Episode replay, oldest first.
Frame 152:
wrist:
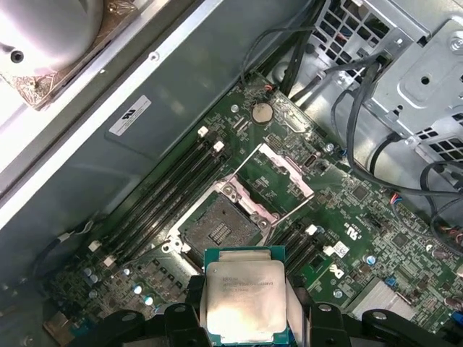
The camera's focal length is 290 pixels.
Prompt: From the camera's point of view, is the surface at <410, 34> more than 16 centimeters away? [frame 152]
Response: yes

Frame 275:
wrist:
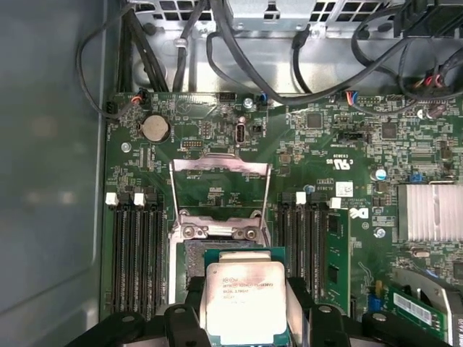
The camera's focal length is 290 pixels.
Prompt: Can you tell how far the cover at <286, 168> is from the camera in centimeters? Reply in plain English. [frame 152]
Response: The cover at <286, 168> sits about 28.2 centimeters away.

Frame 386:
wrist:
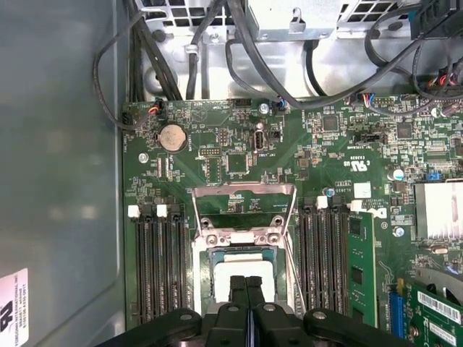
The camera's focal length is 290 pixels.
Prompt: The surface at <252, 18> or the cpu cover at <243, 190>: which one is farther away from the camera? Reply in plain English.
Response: The cpu cover at <243, 190> lies farther out.

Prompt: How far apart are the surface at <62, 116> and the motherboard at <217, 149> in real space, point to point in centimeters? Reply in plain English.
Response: The distance is about 10.9 centimeters.

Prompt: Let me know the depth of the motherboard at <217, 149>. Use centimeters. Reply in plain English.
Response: About 22.3 centimeters from the camera.

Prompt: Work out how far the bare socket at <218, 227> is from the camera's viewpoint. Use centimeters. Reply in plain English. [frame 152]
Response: It's roughly 27.6 centimeters from the lens.

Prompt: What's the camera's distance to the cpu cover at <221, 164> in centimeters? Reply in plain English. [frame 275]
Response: It's 22.0 centimeters away.

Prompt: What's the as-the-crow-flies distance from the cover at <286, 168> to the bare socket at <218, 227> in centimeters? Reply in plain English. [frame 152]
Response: Somewhere around 8.8 centimeters.

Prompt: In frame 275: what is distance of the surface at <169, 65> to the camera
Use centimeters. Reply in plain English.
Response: About 24.6 centimeters from the camera.

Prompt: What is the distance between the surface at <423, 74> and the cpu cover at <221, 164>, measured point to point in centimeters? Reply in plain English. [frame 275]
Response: They're about 18.0 centimeters apart.

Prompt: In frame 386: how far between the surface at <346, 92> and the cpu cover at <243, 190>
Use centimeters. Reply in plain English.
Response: About 10.9 centimeters, straight-line.

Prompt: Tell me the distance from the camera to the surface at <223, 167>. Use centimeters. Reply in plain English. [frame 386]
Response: Depth: 22.2 centimeters.

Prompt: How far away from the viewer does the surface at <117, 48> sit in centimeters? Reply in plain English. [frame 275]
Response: I'd say 23.9 centimeters.

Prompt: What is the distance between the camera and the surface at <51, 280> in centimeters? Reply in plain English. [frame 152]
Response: I'd say 28.0 centimeters.

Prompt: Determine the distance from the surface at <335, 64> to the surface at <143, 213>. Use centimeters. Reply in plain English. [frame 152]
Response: Best guess: 24.6 centimeters.

